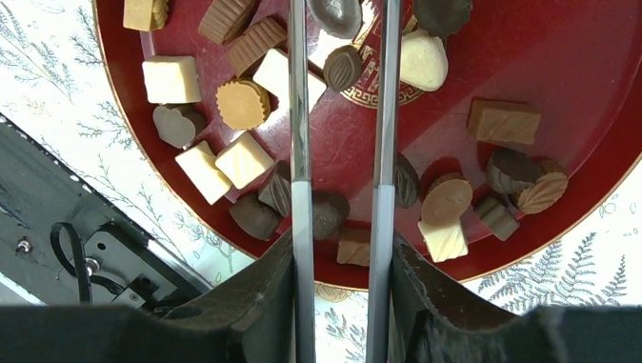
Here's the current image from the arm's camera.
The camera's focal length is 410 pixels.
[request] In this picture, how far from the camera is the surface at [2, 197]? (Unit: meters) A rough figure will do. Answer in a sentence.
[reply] It's roughly 0.31m from the lens.
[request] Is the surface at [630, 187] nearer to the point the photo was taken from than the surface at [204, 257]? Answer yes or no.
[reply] yes
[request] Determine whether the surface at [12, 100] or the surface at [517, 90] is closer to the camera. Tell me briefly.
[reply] The surface at [517, 90], by the look of it.
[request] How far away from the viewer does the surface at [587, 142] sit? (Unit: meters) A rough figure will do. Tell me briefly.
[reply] 0.23m or so.
